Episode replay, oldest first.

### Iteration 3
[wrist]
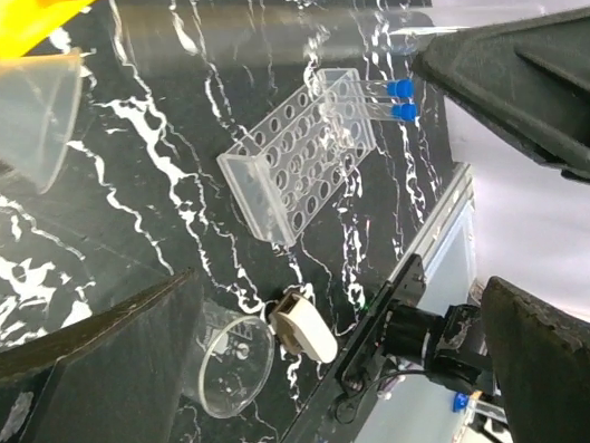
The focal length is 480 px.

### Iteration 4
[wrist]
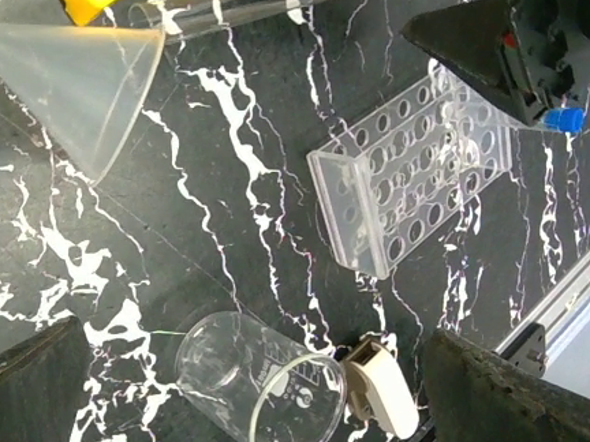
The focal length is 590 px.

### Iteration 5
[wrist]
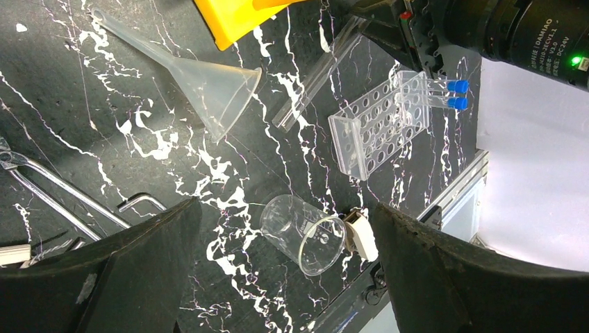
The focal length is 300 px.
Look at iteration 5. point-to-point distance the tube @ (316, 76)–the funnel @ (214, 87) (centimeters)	11
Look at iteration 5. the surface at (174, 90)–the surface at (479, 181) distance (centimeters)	67

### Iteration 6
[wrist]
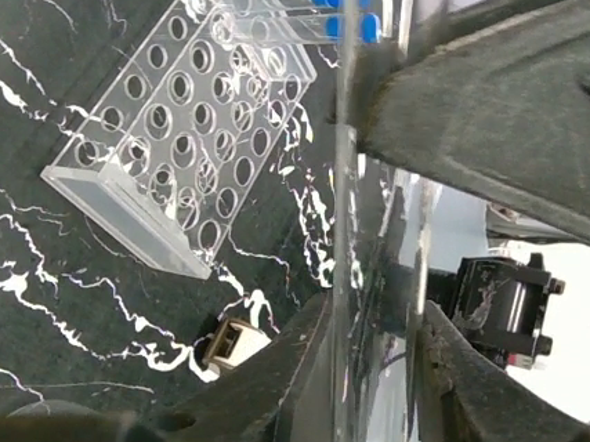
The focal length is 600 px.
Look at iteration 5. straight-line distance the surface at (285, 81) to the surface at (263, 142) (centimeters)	6

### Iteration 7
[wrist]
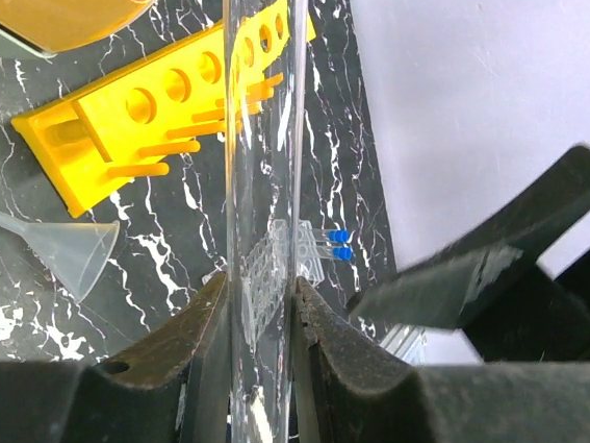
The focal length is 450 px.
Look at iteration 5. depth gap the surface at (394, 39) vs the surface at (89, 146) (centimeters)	7
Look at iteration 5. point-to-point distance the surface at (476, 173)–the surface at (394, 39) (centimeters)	49
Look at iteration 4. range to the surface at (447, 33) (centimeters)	31
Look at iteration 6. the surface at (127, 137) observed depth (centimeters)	28
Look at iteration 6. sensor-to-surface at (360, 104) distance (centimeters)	10
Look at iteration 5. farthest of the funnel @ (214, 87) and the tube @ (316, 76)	tube
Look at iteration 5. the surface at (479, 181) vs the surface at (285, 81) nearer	surface at (285, 81)
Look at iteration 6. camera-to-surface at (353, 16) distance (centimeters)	9
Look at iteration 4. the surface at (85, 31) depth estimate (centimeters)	23
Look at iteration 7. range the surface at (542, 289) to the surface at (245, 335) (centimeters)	15
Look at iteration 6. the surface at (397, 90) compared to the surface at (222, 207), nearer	surface at (397, 90)
